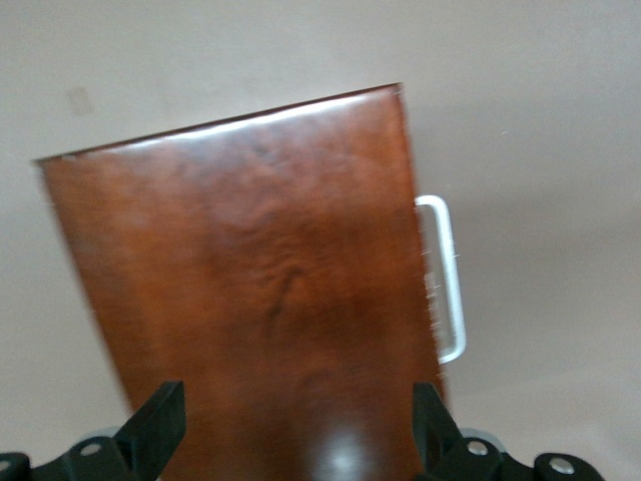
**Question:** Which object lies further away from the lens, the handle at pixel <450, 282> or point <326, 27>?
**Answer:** the handle at pixel <450, 282>

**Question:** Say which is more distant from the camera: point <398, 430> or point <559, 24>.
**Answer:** point <559, 24>

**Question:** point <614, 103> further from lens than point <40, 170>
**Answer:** yep

